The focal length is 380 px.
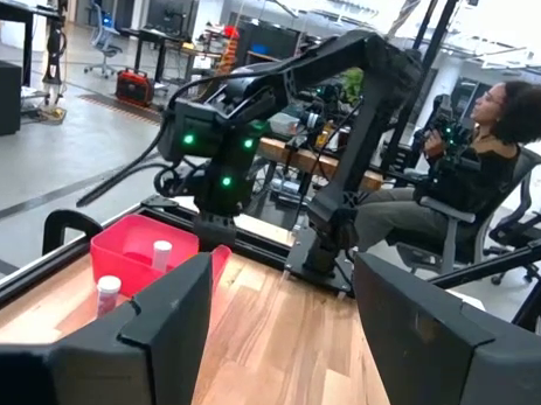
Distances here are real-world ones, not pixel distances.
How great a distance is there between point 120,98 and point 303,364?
5.413 m

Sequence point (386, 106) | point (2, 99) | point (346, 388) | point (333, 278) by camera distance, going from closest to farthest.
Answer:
point (346, 388) → point (386, 106) → point (333, 278) → point (2, 99)

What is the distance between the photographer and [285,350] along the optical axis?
0.530 meters

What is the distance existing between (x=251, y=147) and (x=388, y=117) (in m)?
0.222

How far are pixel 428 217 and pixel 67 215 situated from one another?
1.409 meters

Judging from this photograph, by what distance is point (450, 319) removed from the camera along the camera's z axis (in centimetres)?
6.8

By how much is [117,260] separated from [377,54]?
457 mm

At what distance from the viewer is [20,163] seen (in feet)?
8.974

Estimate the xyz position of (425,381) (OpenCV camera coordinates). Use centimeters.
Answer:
(2.9, 3.3, 7.1)

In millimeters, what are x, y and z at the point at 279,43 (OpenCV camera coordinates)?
(107, -1869, 4465)

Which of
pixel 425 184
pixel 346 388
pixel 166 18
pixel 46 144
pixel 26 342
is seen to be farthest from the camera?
pixel 166 18

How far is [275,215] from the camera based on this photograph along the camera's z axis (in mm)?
2819

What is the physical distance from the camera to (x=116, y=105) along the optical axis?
4963 millimetres

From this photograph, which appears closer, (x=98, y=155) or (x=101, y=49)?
(x=98, y=155)

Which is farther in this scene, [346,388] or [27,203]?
[27,203]

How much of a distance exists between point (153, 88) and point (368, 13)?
9.430ft

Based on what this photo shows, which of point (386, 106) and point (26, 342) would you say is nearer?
point (26, 342)

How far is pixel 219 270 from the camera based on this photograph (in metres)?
0.589

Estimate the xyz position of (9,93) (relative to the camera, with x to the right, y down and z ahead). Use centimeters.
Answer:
(-211.4, -88.2, 297.0)

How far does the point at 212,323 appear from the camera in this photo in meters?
0.538

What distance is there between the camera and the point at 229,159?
481 mm

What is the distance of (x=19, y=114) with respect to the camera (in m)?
3.153
